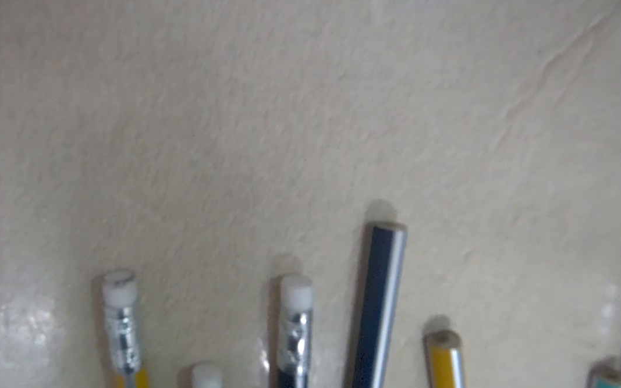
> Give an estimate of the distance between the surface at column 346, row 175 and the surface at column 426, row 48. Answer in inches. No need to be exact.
about 1 in
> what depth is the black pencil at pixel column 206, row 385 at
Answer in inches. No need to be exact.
about 3 in
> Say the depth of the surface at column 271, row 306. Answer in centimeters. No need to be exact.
about 8 cm
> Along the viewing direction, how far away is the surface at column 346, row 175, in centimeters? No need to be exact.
about 8 cm
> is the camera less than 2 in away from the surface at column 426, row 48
no
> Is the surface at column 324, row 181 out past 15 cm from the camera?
no
